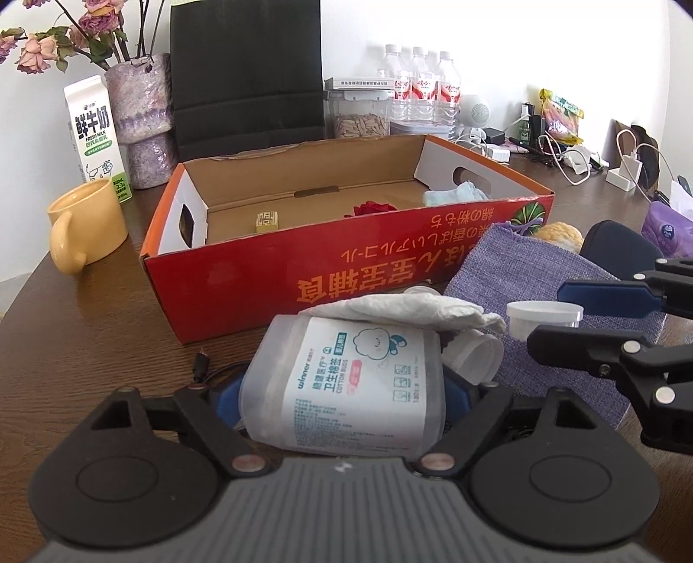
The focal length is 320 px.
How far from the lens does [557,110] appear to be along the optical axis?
65.6cm

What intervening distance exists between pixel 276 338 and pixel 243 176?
284 millimetres

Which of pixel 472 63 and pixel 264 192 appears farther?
pixel 472 63

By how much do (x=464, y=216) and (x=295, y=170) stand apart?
0.24 m

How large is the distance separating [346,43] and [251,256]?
584 mm

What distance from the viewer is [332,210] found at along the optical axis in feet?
1.19

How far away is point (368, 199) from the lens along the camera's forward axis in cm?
38.7

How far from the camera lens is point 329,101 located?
495mm

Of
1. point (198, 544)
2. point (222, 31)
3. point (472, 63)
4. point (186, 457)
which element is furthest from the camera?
point (472, 63)

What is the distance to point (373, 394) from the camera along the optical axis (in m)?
0.12

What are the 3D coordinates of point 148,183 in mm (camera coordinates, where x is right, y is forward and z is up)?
(-349, 479, 189)

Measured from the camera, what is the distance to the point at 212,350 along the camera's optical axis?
0.646 ft

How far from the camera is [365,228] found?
0.631 feet

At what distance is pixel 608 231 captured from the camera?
17.1 centimetres

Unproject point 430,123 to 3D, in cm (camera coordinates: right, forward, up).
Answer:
(16.7, 55.5, 32.3)

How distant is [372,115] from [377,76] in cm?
13.6

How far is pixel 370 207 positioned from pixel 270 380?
7.81 inches

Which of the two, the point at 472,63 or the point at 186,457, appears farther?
the point at 472,63

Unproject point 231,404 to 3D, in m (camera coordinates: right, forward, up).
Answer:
(-0.043, 0.112, -0.044)

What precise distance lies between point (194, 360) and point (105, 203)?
9.78 inches

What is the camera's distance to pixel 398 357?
0.13m

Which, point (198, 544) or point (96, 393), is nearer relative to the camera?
point (198, 544)

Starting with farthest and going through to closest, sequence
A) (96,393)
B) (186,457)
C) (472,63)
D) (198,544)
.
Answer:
1. (472,63)
2. (96,393)
3. (186,457)
4. (198,544)
